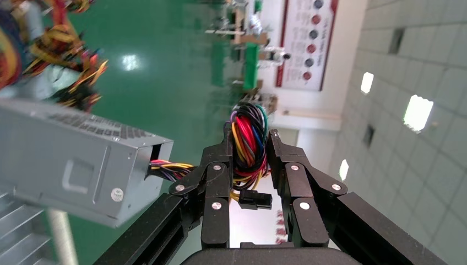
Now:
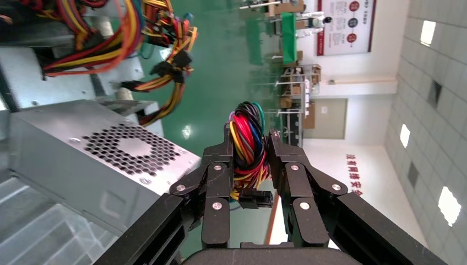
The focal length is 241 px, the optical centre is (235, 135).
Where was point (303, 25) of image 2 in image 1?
[265, 57]
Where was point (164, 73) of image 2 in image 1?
[69, 97]
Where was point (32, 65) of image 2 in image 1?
out of view
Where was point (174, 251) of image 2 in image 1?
on the gripper
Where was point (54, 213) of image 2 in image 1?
out of view
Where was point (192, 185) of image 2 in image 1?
on the gripper
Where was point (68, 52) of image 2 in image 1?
out of view
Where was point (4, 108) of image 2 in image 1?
out of view
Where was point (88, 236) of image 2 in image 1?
out of view
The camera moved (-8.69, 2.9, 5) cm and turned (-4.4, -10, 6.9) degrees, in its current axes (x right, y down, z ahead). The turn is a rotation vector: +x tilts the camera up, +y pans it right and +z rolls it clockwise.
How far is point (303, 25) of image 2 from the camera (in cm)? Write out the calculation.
Same point in image 1: (265, 57)
Lens distortion: small
Without the rotation = (265, 57) rotated by (4.4, 10, -6.9) degrees = (299, 27)
Shift in x = 299 - 303 = -4 px, too small to triangulate
Depth ≈ 610.9 cm
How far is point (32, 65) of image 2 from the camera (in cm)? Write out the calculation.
Same point in image 1: out of view, so can't triangulate
Depth ≈ 22.3 cm
